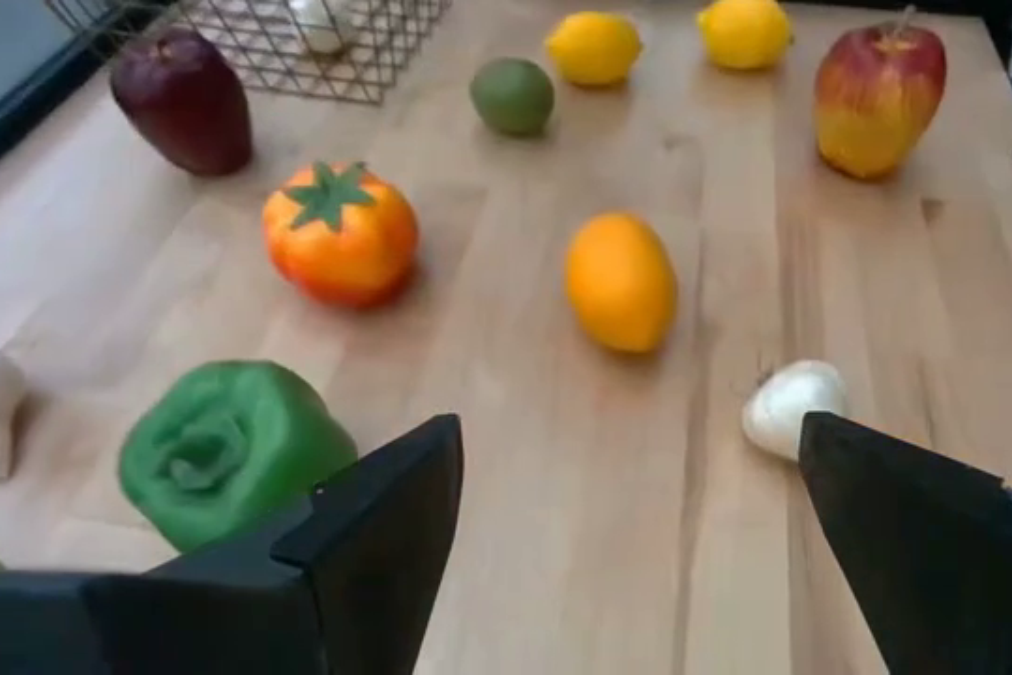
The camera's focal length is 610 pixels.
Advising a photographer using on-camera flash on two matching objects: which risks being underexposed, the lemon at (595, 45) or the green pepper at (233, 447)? the lemon
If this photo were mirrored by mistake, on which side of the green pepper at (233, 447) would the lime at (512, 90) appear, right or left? left
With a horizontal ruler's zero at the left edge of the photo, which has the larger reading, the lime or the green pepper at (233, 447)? the lime
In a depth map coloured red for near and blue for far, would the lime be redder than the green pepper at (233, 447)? no
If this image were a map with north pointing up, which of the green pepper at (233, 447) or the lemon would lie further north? the lemon
